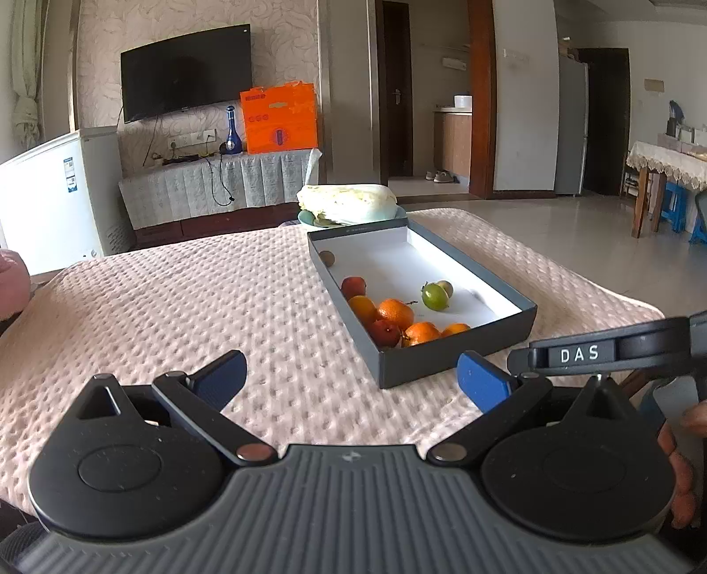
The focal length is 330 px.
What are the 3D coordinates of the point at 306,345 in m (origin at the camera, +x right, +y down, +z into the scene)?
(-0.048, 0.071, 0.333)

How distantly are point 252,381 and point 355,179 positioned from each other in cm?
218.8

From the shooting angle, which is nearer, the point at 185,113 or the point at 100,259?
the point at 100,259

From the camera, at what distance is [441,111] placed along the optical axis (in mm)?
3241

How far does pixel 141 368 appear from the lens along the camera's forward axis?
0.952ft

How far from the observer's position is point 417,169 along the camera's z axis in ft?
11.899

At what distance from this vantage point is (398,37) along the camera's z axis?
9.408 feet

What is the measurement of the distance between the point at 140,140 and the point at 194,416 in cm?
247.6

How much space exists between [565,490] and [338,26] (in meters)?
2.483

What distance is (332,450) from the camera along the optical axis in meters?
0.061

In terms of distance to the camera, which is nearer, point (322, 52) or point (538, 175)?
point (322, 52)

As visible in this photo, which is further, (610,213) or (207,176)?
(610,213)

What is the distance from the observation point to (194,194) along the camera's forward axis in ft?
5.655

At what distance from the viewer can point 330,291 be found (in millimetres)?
395

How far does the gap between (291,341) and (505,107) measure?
110.57 inches

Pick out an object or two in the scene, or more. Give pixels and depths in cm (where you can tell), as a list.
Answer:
- cabbage (347, 201): 58.9 cm
- TV (186, 73): 165.4 cm
- orange box (279, 118): 165.2 cm
- white fridge (53, 199)
- dark door (397, 93): 321.0 cm
- blue bottle (231, 133): 185.8 cm

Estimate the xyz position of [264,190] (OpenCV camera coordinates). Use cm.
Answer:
(-51.3, -50.1, 182.0)

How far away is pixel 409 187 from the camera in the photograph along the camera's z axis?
3.050 metres
